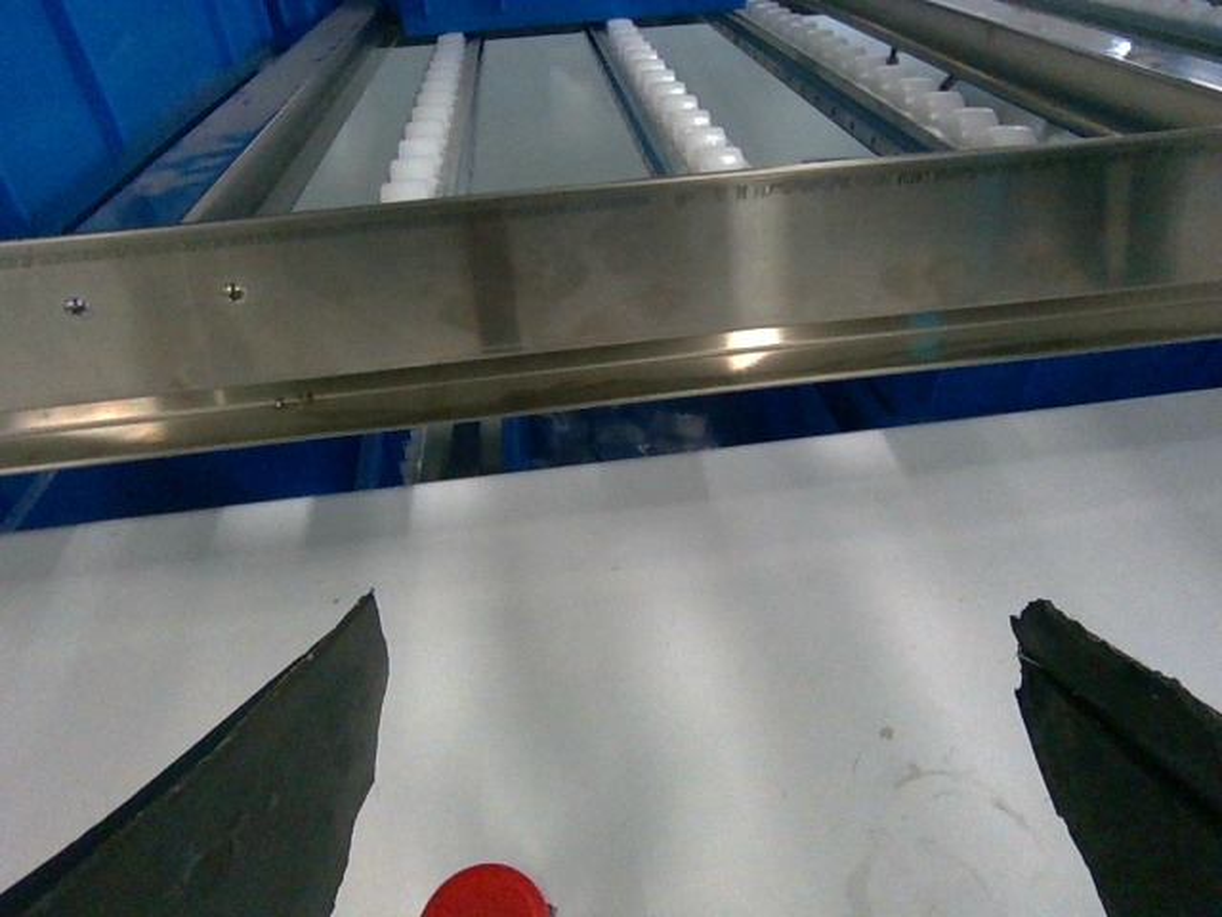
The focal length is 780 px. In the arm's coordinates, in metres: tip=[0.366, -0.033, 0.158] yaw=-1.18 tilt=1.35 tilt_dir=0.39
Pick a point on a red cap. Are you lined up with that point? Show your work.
Red cap: at (489, 889)
Going straight down, the gripper lands: below the image
Error right in the image ≈ -0.053 m
Error up in the image ≈ 0.022 m
Image right, in the arm's axes = (cos(yaw), sin(yaw)) = (cos(-1.18), sin(-1.18)) = (0.381, -0.925)
Image up, in the arm's axes = (-sin(yaw), cos(yaw)) = (0.925, 0.381)
Move = error right × image right + error up × image up = -0.053 × (0.381, -0.925) + 0.022 × (0.925, 0.381) = (0.000, 0.057) m
Goal = tip + move = (0.366, -0.033) + (0.000, 0.057) = (0.366, 0.024) m
Distance to move = √(0.000² + 0.057²) = 0.057 m
Lined up (within 0.02 m)? 0.057 ≥ 0.02, so no
